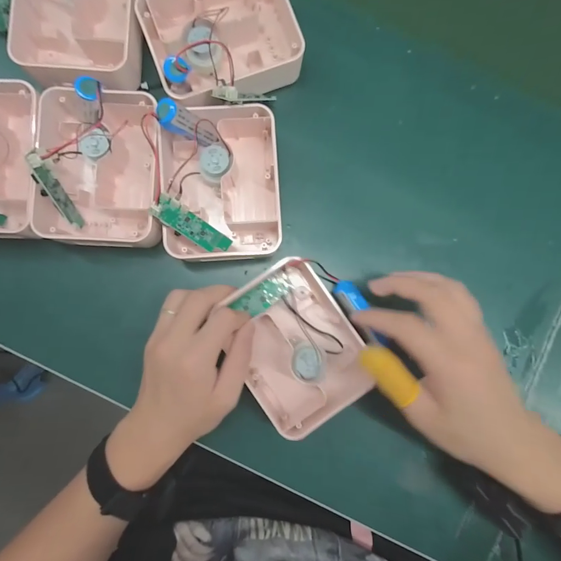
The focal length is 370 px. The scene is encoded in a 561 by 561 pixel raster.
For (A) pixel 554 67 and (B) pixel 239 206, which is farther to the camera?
(A) pixel 554 67

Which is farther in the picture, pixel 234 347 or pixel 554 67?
pixel 554 67

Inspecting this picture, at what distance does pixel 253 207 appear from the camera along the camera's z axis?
1.145 ft

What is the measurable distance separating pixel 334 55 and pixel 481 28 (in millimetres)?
170

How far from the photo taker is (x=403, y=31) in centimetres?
37.4

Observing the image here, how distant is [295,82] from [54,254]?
0.933 feet

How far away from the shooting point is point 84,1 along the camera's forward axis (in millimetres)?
345

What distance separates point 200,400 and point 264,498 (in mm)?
230

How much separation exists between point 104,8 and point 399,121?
30.2 cm

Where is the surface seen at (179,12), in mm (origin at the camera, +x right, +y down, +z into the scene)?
(-91, -242, 336)

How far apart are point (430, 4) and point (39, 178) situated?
438 mm

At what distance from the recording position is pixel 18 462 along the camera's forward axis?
102.7cm

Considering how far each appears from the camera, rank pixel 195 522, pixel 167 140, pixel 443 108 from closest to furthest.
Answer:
1. pixel 167 140
2. pixel 443 108
3. pixel 195 522

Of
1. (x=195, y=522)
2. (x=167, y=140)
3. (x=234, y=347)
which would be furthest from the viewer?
(x=195, y=522)

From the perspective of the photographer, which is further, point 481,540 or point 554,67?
point 554,67

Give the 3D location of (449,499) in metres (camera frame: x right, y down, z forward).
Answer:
(0.152, 0.198, 0.336)

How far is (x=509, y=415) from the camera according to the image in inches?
10.21

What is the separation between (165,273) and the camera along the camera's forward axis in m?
0.36

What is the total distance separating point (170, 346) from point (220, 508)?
258 millimetres

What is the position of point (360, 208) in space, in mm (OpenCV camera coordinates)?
(80, -72, 372)

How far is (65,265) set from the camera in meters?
0.35

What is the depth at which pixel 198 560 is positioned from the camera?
0.38 metres

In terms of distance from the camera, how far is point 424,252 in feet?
1.18
